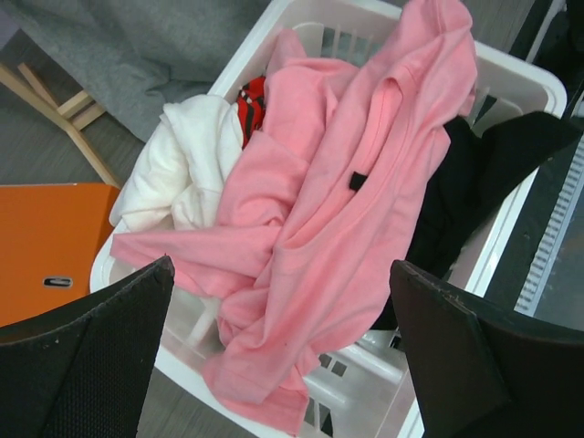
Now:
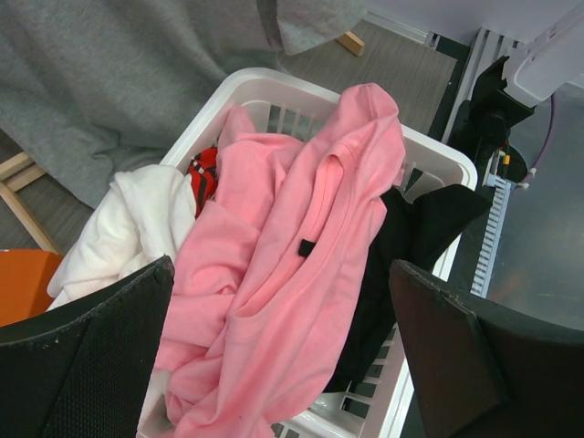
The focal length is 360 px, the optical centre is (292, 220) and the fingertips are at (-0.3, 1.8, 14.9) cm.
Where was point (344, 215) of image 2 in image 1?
[400, 146]
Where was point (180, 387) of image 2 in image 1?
[229, 313]
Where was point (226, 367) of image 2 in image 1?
[272, 297]
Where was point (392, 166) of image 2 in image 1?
[460, 90]
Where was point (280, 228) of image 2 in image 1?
[330, 160]
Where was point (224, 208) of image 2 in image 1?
[271, 139]
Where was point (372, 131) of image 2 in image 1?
[438, 49]
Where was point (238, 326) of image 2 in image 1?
[285, 258]
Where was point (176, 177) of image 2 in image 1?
[223, 107]
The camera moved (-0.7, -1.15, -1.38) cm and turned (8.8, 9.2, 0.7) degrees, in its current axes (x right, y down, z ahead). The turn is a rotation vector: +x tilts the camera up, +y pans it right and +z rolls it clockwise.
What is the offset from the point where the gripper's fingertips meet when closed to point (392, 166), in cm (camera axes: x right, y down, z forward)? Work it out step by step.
Match in image 1: (460, 90)
Lens distortion: small, but there's too little parallax to triangulate reliably
Depth by eye ≈ 37.9 cm
Right of the camera = (x - centre x) · depth / focal length = (392 - 292) · 37.9 / 360 = 10.5 cm
Down from the camera = (y - centre y) · depth / focal length = (166 - 220) · 37.9 / 360 = -5.7 cm
From the fingertips = (right, down, depth) - fingertips = (10.5, -5.7, 37.9) - (-0.3, 1.8, 14.9) = (10.8, -7.5, 23.0) cm
Between the fingers? no
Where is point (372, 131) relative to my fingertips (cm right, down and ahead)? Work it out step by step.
Match in image 1: (438, 49)
Lens distortion: small, but there's too little parallax to triangulate reliably
Depth by eye ≈ 37.1 cm
Right of the camera = (x - centre x) · depth / focal length = (372 - 292) · 37.1 / 360 = 8.2 cm
Down from the camera = (y - centre y) · depth / focal length = (131 - 220) · 37.1 / 360 = -9.2 cm
From the fingertips = (right, down, depth) - fingertips = (8.2, -9.2, 37.1) - (-0.3, 1.8, 14.9) = (8.5, -11.0, 22.2) cm
Between the fingers? no
